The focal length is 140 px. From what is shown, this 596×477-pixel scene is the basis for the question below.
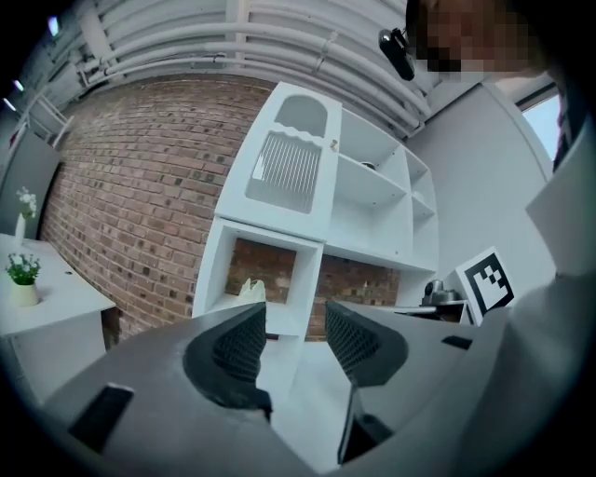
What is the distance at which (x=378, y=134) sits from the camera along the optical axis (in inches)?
23.07

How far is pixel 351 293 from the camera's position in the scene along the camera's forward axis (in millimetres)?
755

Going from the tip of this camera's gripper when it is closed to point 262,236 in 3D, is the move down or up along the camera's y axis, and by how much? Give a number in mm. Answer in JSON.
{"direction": "up", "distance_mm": 54}

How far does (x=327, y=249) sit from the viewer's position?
1.590ft

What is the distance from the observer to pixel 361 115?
1032 millimetres

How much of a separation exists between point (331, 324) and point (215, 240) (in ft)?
1.064

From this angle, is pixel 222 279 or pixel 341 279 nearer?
pixel 222 279

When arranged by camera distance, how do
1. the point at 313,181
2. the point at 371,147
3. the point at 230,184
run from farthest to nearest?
the point at 371,147
the point at 313,181
the point at 230,184

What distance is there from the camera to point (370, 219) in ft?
2.476

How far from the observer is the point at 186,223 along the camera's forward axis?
56.0 centimetres

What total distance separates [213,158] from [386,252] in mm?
999

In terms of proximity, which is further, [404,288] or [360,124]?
[404,288]

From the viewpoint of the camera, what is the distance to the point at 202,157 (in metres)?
0.610

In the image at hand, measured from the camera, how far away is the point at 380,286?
824 millimetres

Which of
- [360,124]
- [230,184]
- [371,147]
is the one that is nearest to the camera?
[230,184]

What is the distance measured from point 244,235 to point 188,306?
47.8 cm

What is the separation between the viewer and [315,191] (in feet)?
1.280

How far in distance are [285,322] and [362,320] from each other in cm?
38.6

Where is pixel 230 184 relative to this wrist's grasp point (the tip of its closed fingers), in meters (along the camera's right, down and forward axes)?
(-0.181, -0.186, 0.219)

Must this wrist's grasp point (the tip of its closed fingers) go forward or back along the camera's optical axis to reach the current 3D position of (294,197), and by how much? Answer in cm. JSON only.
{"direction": "forward", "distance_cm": 26.8}

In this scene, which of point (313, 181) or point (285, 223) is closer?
point (285, 223)

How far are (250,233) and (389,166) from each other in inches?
32.31

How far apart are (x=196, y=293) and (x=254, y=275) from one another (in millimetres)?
342

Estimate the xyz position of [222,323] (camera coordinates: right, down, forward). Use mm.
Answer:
(-36, 42, 56)

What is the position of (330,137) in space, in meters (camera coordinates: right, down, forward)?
(0.115, -0.354, 0.434)

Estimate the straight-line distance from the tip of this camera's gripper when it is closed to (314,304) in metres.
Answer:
0.654

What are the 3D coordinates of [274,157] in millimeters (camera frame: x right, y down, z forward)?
(-69, -231, 379)
